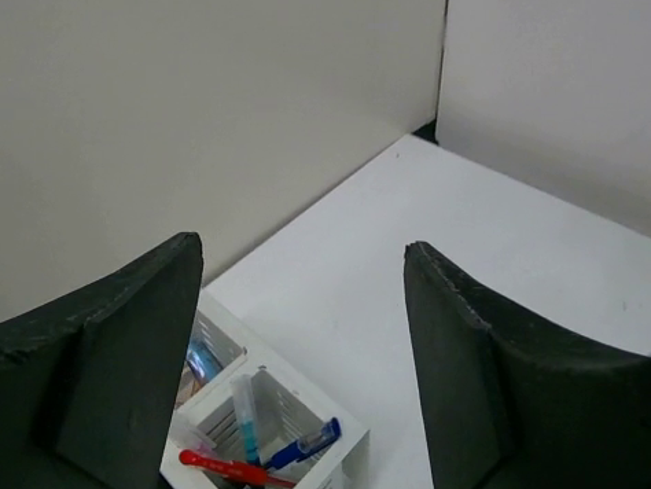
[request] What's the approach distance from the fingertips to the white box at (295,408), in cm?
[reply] 4 centimeters.
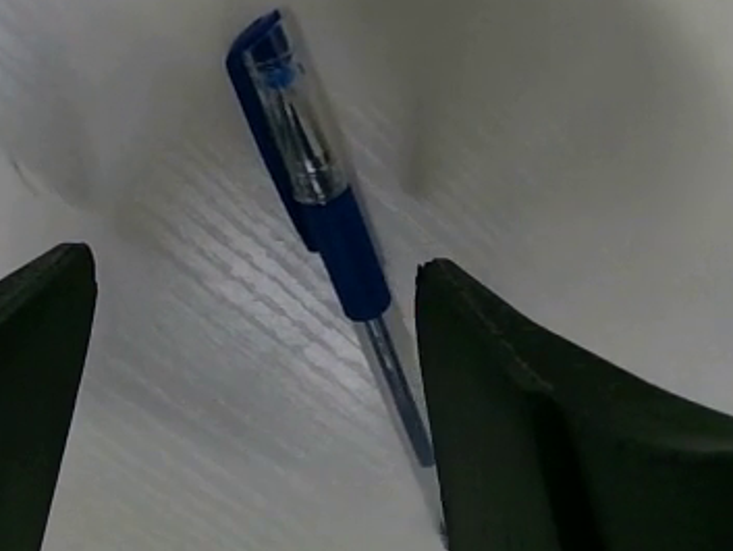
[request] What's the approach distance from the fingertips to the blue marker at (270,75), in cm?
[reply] 2 centimeters.
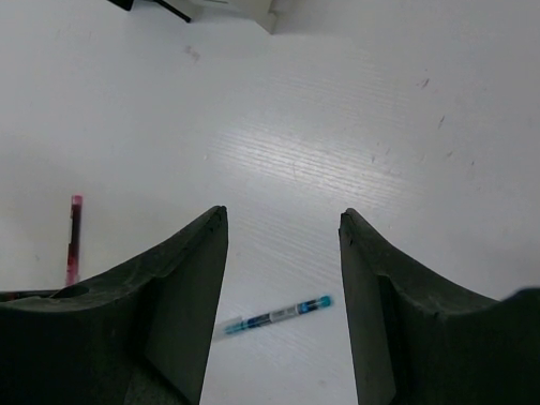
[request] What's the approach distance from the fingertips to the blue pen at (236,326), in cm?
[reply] 6 centimeters.
